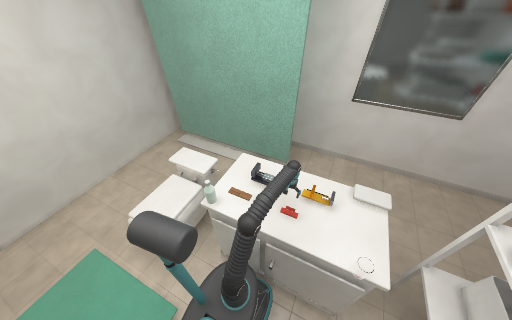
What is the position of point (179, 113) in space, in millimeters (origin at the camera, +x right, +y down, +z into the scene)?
(-1113, -677, 2744)

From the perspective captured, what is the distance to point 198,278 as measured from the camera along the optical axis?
5.048 feet

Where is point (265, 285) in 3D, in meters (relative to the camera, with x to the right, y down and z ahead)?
(0.068, 0.904, 1.358)

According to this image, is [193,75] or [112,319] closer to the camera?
[112,319]

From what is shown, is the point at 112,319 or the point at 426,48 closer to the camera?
the point at 112,319

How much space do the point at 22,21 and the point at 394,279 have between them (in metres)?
3.57

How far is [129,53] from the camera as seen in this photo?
86.99 inches

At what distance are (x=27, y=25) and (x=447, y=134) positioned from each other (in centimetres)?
384.7

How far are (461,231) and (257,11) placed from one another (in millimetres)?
2740

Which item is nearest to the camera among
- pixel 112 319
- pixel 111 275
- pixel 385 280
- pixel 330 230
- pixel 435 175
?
pixel 385 280

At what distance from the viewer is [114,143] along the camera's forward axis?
7.716 feet

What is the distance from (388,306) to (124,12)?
3.66 metres

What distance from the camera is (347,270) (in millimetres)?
913

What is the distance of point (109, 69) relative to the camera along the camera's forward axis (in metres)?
2.08

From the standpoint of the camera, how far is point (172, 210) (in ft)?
4.99

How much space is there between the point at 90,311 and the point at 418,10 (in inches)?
132.85

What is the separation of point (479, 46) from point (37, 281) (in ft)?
13.04

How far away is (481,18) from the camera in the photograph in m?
1.38

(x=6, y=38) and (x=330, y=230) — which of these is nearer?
(x=330, y=230)

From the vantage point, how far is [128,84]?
7.542ft

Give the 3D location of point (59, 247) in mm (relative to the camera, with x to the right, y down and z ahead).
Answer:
(-1809, 806, 1736)

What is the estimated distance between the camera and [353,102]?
2.11 meters

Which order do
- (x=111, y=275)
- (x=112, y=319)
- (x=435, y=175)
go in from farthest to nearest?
(x=435, y=175) → (x=111, y=275) → (x=112, y=319)
